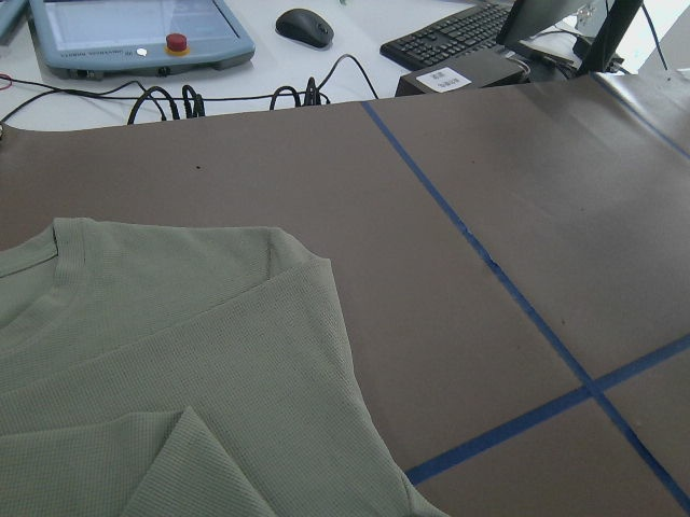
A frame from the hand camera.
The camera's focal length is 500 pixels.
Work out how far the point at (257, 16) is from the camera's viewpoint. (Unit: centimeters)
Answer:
The point at (257, 16) sits about 93.4 cm away.
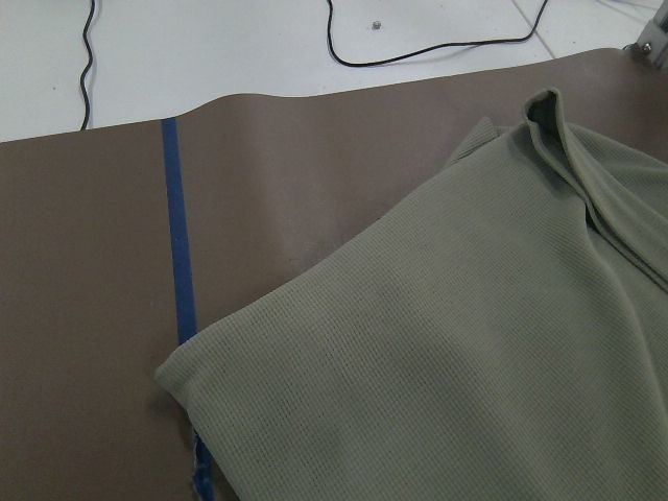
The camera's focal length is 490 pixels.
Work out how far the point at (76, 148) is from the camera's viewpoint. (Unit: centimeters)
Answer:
The point at (76, 148) sits about 32.3 cm away.
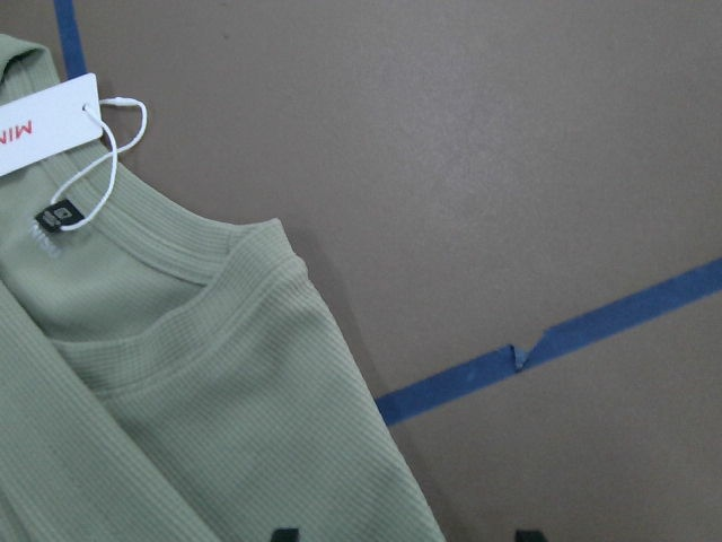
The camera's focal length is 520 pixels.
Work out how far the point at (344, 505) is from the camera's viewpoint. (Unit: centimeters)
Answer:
The point at (344, 505) sits about 15.9 cm away.
